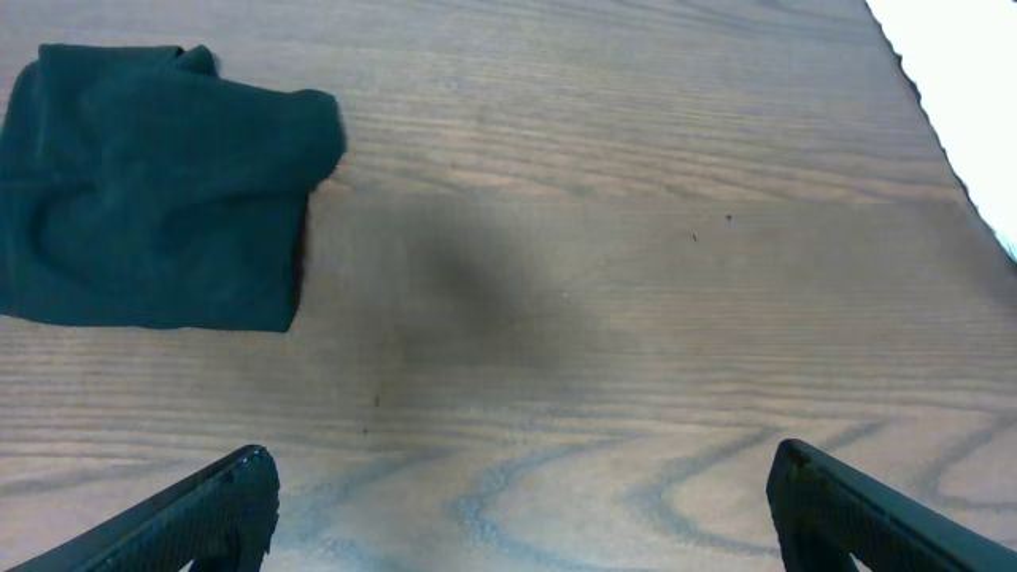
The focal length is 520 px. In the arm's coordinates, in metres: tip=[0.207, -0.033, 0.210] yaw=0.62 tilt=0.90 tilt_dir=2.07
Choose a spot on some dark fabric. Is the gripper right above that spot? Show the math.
Dark fabric: at (167, 161)
Spot straight below the gripper: (448, 508)
Offset right in the image ≈ -0.181 m
Offset up in the image ≈ 0.184 m
Image right, in the arm's axes = (cos(yaw), sin(yaw)) = (cos(0.62), sin(0.62)) = (0.814, 0.581)
Image up, in the arm's axes = (-sin(yaw), cos(yaw)) = (-0.581, 0.814)
Move = offset right · image right + offset up · image up = -0.181 · (0.814, 0.581) + 0.184 · (-0.581, 0.814) = (-0.254, 0.045) m
Target = tip + move = (0.207, -0.033) + (-0.254, 0.045) = (-0.047, 0.012) m
Distance to move = √((-0.254)² + 0.045²) = 0.258 m
Lined up (within 0.02 m)? 0.258 ≥ 0.02, so no
